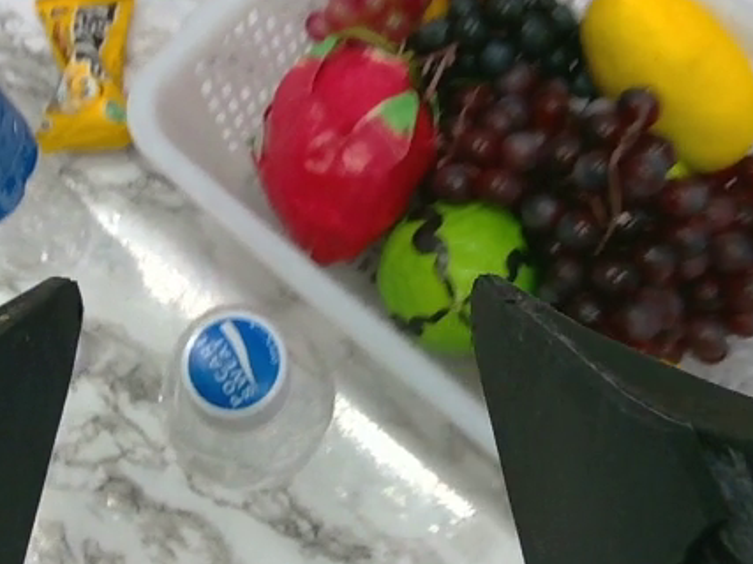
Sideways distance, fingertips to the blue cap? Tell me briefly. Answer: 1.1 centimeters left, approximately.
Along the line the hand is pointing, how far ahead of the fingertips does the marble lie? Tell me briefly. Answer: I'd say 2.1 centimeters.
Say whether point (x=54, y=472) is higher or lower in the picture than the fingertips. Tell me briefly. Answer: Point (x=54, y=472) is lower in the picture.
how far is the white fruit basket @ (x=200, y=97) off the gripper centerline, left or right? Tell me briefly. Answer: 4.5 centimeters left, approximately.
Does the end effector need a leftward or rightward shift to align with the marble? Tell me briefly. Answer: My answer: right.
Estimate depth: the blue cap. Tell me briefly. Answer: It's about 18.5 centimeters away.
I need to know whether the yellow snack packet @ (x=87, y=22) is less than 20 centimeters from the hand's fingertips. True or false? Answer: false
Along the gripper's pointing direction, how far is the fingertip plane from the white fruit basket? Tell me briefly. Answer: Close to 19.6 centimeters.
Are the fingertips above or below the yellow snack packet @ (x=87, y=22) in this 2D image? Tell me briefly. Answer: In the 2D image, the fingertips are below the yellow snack packet @ (x=87, y=22).
